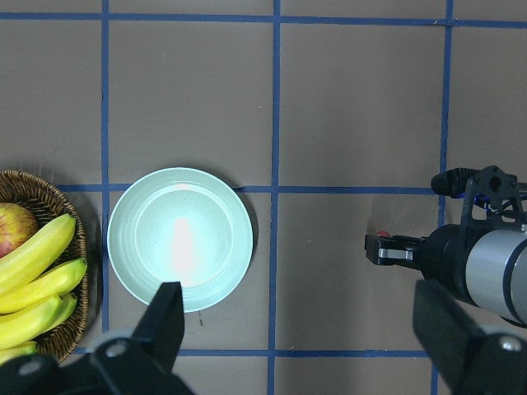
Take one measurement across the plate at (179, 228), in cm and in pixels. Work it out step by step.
Physical size ~ 19.4 cm
Opposite edges: (108, 224), (251, 251)
Size in pixels = sqrt((251 - 108)**2 + (251 - 224)**2) = 146 px
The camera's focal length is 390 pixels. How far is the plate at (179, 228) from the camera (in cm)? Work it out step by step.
Distance from the camera = focal length * physical size / size in pixels = 390 * 19.4 / 146 = 51.8 cm
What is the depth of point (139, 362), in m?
0.094
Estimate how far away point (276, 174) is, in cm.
53.7
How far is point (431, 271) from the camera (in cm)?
36.0
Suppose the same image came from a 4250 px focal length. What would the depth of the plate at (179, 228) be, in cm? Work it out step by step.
Distance from the camera = focal length * physical size / size in pixels = 4250 * 19.4 / 146 = 564.7 cm
